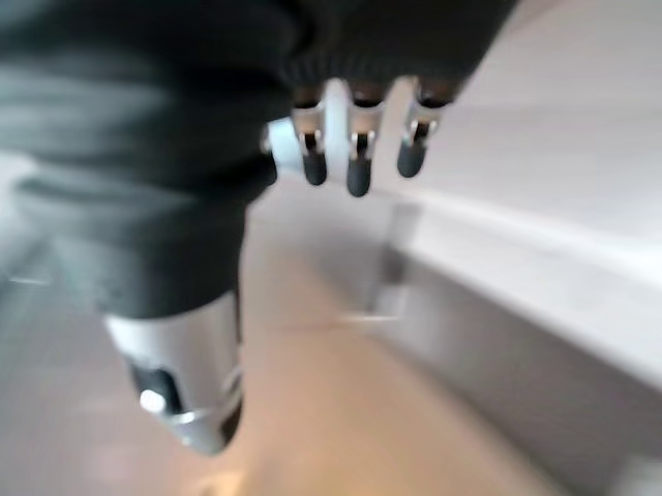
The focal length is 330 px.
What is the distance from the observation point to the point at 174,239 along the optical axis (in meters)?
0.08

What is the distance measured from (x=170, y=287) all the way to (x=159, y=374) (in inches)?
1.41

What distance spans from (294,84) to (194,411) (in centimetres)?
11.1

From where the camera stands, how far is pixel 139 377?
108 millimetres

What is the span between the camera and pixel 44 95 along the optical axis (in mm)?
55

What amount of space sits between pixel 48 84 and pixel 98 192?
0.02 meters

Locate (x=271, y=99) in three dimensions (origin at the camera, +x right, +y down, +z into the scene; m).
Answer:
(-0.009, -0.033, 0.066)

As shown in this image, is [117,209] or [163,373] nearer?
[117,209]

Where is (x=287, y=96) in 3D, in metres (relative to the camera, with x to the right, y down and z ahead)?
(-0.006, -0.035, 0.068)

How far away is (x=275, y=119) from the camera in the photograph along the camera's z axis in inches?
2.80

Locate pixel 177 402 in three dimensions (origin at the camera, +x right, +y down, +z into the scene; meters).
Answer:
(-0.048, 0.048, 0.114)

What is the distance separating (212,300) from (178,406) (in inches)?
1.79

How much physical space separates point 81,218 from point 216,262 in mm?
32

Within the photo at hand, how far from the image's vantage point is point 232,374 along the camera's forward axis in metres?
0.12

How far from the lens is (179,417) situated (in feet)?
0.39

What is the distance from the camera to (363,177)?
0.17 m

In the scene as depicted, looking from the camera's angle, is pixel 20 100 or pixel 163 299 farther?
pixel 163 299

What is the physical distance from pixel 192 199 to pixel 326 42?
0.138 feet

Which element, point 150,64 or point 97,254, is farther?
point 97,254

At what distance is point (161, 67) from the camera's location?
54 mm

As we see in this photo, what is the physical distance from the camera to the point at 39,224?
2.95 inches
